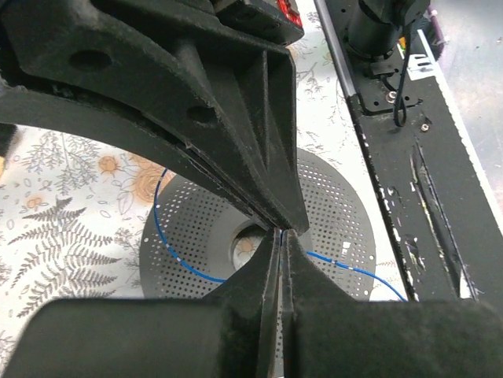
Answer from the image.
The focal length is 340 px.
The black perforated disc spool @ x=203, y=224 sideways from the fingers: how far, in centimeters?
I'd say 6.9cm to the left.
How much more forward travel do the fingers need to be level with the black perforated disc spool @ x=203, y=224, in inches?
3.3in along the approach axis.
